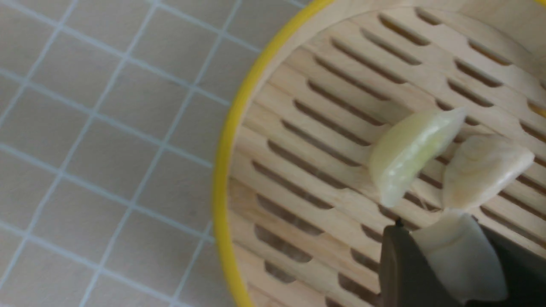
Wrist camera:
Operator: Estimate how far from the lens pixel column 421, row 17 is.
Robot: ~22.3 cm
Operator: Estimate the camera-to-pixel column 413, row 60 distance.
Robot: ~21.9 cm
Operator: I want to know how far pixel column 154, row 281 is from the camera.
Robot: ~22.3 cm
